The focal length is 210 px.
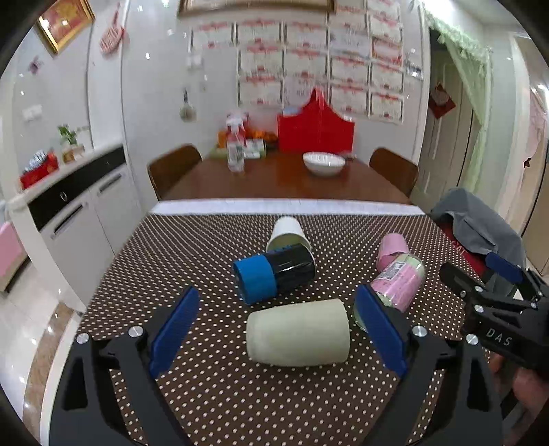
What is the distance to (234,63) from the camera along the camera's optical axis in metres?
0.942

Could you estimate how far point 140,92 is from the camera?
3.145 ft

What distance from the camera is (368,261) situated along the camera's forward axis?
0.378 m

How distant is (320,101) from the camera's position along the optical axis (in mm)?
912

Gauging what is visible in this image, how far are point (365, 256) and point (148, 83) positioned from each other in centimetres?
151.9

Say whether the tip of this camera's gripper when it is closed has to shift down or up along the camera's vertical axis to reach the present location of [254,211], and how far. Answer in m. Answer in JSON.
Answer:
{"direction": "up", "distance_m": 0.079}

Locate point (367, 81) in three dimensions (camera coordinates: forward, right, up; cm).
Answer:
(100.4, 58.1, 94.2)

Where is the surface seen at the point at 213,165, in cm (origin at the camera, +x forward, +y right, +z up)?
(87.7, -27.6, 28.5)

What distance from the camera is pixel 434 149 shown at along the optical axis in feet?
5.732

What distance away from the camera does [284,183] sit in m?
0.696

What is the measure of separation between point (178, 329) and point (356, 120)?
4.680 feet

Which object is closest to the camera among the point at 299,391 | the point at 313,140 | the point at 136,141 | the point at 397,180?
the point at 299,391

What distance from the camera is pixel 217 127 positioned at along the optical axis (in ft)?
3.821

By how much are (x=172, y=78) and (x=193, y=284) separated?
1307 millimetres

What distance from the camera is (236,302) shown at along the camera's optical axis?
301 millimetres

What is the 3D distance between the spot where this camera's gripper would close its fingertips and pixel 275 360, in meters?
0.120

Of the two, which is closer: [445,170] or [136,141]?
[136,141]

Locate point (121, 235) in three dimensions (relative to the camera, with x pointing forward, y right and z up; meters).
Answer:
(1.175, -1.061, -0.038)

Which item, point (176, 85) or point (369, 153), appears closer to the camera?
point (176, 85)

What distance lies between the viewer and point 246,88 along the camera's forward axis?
1038 millimetres

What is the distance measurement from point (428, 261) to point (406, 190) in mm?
602

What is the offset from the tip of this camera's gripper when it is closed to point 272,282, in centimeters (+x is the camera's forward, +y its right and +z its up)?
(14.1, -0.4, -3.4)

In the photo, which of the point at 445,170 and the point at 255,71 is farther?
the point at 445,170

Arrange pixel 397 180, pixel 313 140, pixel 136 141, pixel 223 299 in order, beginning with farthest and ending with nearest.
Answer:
1. pixel 136 141
2. pixel 313 140
3. pixel 397 180
4. pixel 223 299

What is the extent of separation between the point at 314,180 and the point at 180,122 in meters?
0.983

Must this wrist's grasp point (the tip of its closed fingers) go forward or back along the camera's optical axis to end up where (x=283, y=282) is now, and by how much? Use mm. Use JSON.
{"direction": "forward", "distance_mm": 147}

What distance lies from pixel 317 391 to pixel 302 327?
94 mm
